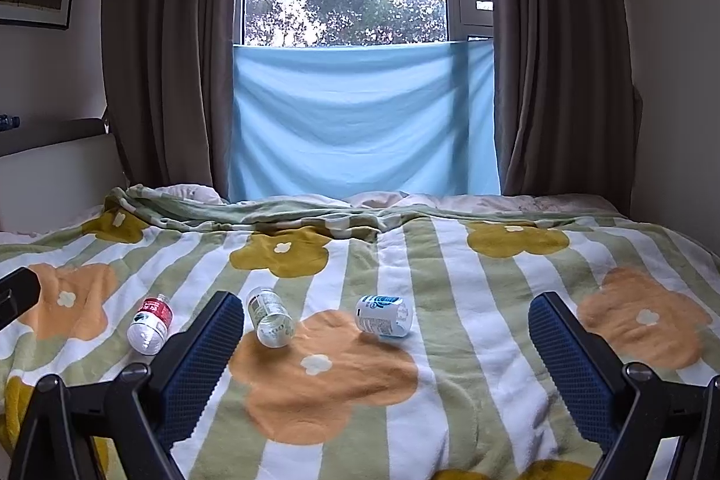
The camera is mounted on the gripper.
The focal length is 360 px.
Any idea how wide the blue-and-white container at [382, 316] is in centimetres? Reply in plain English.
For the blue-and-white container at [382, 316], the width is 9.0 cm.

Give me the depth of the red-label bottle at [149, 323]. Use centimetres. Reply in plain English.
From the lens, the red-label bottle at [149, 323] is about 45.8 cm away.

